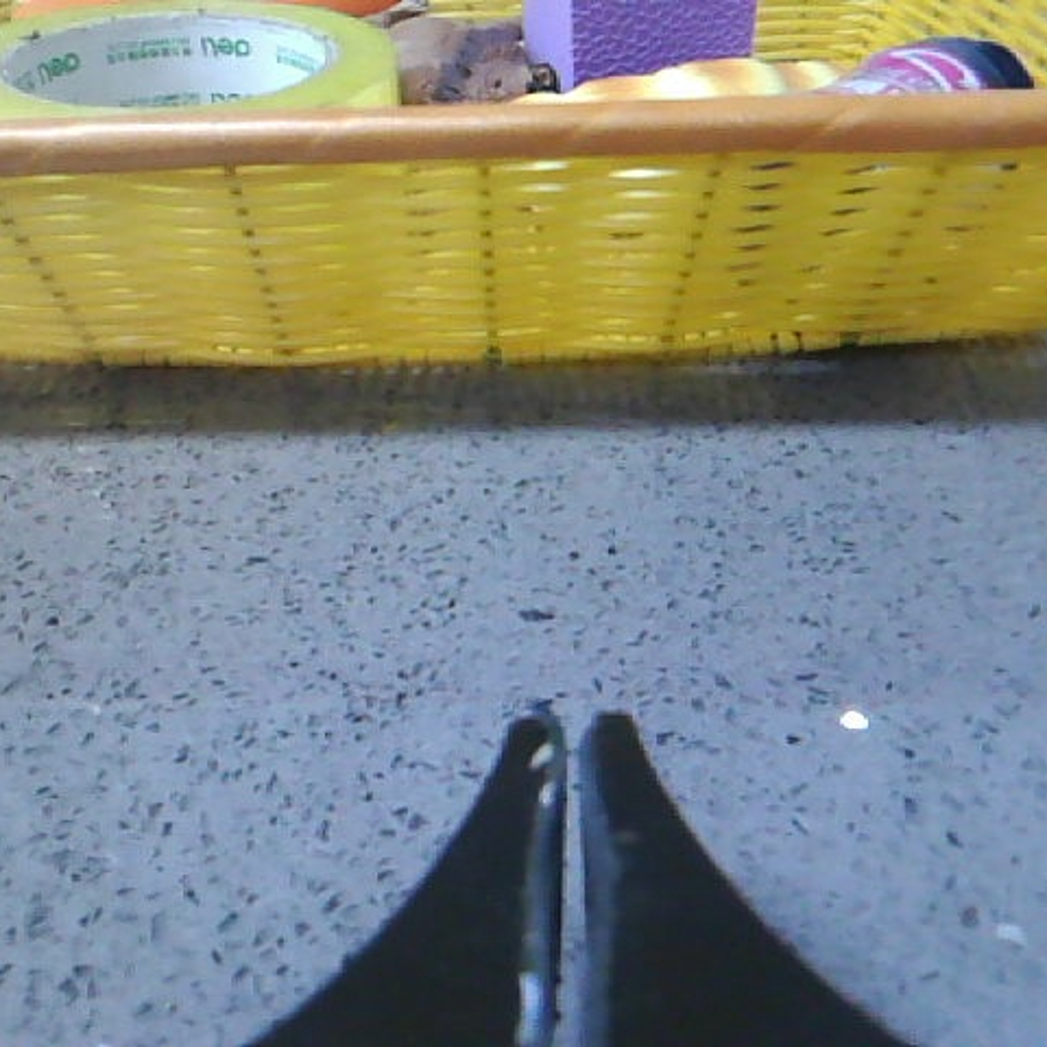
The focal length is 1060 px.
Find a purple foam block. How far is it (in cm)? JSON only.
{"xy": [583, 38], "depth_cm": 31.4}
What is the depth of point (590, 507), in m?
0.214
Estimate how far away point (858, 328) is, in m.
0.237
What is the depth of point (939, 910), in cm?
14.6
